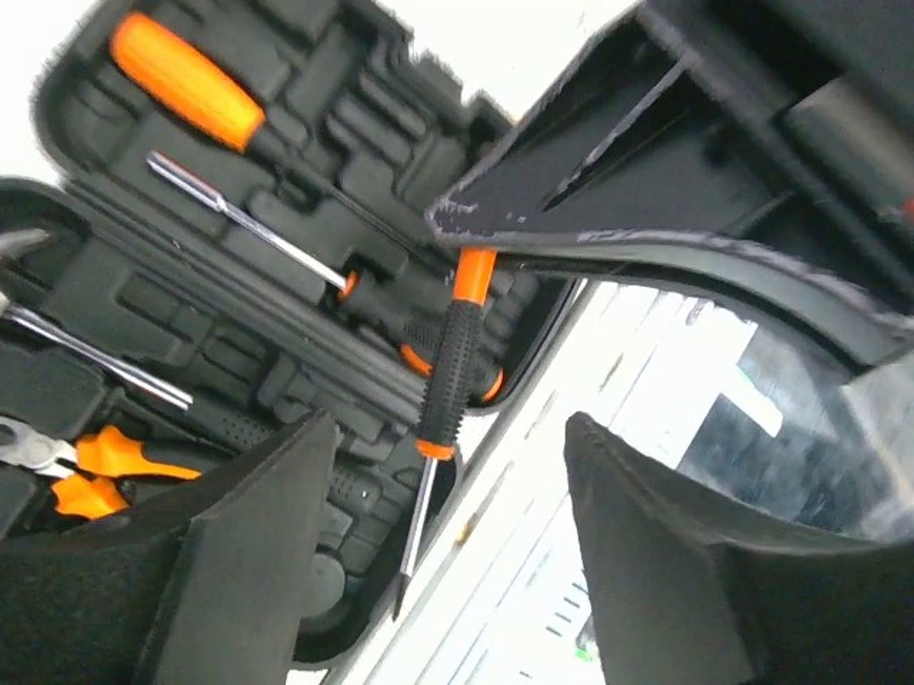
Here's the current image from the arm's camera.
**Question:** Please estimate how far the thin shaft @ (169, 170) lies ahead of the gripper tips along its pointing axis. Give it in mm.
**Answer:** Roughly 138 mm.

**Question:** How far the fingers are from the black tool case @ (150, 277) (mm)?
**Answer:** The gap is 170 mm.

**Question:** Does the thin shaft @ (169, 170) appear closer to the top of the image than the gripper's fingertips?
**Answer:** Yes.

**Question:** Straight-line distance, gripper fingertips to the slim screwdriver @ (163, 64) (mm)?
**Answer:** 206 mm, roughly.

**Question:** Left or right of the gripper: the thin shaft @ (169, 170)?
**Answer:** My answer: left.

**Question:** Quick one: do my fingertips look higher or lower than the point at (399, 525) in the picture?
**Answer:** In the picture, the fingertips appear higher than the point at (399, 525).

